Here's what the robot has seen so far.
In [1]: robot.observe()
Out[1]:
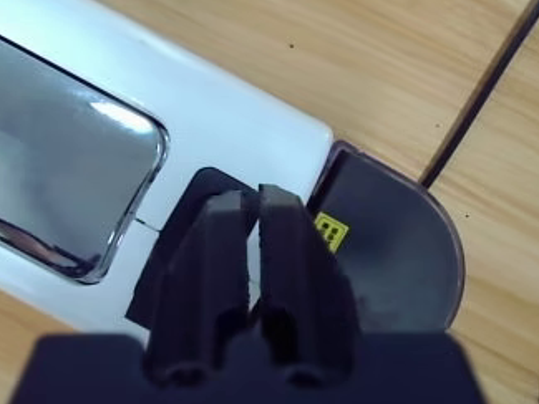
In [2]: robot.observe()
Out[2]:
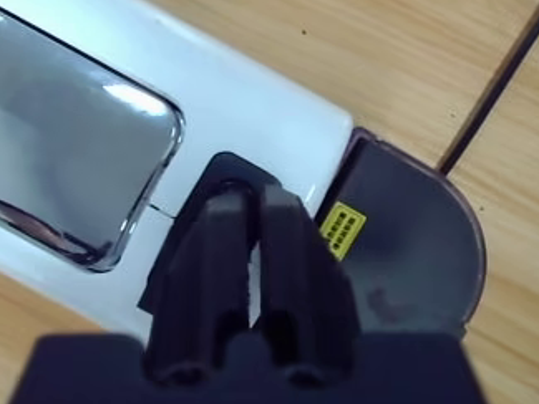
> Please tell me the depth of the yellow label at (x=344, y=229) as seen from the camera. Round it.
0.18 metres
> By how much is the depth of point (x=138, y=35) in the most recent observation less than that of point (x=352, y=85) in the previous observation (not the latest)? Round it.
0.21 metres
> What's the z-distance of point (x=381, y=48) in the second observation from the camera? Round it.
0.34 metres
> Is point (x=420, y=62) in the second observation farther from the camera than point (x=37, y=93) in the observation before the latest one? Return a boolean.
True
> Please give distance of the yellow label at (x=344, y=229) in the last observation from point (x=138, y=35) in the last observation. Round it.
0.09 metres
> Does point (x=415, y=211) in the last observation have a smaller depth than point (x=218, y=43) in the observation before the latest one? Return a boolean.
True
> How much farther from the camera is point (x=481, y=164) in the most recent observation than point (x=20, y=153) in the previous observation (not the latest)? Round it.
0.21 metres
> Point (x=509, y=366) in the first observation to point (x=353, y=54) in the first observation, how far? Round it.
0.25 metres
